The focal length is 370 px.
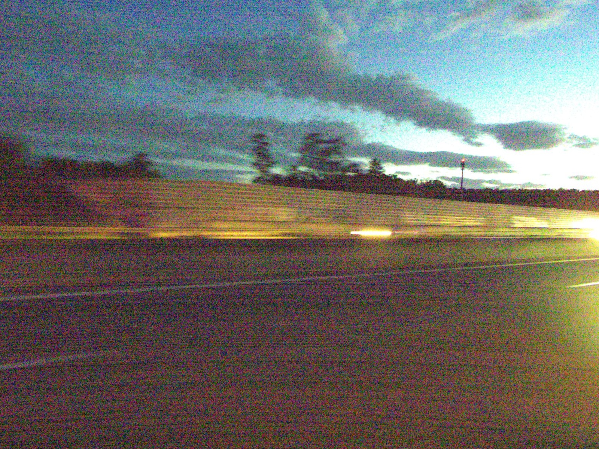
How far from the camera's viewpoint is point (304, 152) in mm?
61647

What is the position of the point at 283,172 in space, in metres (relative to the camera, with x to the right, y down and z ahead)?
(-2.78, -8.20, 60.82)

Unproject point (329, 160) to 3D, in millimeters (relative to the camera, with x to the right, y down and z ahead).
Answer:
(4748, -9837, 59446)

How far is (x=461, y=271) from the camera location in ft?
40.8

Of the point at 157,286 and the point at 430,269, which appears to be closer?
the point at 157,286

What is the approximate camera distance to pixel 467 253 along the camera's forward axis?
1594 cm

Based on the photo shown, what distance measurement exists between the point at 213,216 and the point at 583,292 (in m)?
24.8

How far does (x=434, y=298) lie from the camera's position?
775 centimetres

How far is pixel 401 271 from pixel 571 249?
1503 cm

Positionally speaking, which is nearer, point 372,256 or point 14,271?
point 14,271

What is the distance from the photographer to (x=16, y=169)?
26.6 meters

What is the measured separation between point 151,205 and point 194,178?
3929 millimetres

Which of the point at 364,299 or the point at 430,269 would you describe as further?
the point at 430,269

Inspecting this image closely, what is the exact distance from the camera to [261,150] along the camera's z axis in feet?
221

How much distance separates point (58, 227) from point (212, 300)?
20850 millimetres

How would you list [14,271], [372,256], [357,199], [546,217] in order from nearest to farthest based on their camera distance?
[14,271]
[372,256]
[357,199]
[546,217]

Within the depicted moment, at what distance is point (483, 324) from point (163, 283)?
6499 millimetres

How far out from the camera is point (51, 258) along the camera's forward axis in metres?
7.74

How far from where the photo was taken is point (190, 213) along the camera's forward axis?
28.7m

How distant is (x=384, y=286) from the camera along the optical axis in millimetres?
9113

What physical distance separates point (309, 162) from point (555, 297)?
55.7 meters

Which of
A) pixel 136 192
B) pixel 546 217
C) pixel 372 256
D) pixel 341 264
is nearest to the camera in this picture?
pixel 341 264

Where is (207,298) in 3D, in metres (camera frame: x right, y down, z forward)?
(-1.75, 1.36, 6.91)
